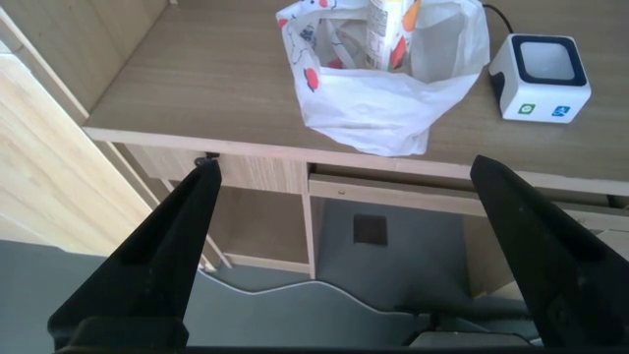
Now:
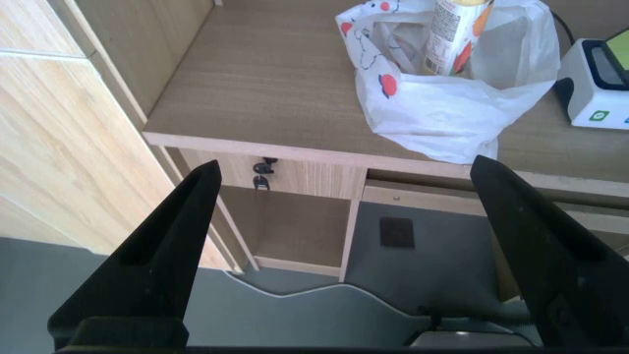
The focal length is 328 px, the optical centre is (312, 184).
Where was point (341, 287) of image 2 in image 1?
[313, 284]
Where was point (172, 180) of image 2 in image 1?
[125, 176]
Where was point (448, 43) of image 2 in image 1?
[381, 38]
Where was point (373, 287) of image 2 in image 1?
[345, 284]
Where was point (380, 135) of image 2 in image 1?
[312, 128]
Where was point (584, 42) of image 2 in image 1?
[514, 38]
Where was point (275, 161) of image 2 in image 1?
[217, 156]
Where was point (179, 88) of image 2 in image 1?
[124, 85]
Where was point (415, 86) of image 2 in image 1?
[335, 79]
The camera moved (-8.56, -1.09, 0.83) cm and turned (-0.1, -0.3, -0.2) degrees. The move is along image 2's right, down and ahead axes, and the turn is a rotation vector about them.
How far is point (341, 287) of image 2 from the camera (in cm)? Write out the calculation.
In image 1: (313, 284)
Lens distortion: small
With the camera's turn undone = (313, 284) rotated by (0.1, 0.3, 0.2) degrees = (314, 283)
Parallax in x = 314 - 341 = -27 px
Pixels from centre = 314 - 312 = 2 px
Depth = (focal length × move right - pixels from centre × move ahead) / parallax = (328 × (-8.56) - 2 × 0.83) / (-27) = (-2807.68 - 1.66) / (-27) = -2809.34 / (-27) = 104.0 cm
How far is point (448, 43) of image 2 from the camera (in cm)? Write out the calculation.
In image 1: (381, 38)
Lens distortion: small
With the camera's turn undone = (381, 38) rotated by (0.1, 0.3, 0.2) degrees = (383, 37)
Parallax in x = 383 - 448 = -65 px
Pixels from centre = 383 - 312 = 71 px
Depth = (focal length × move right - pixels from centre × move ahead) / parallax = (328 × (-8.56) - 71 × 0.83) / (-65) = (-2807.68 - 58.93) / (-65) = -2866.61 / (-65) = 44.1 cm
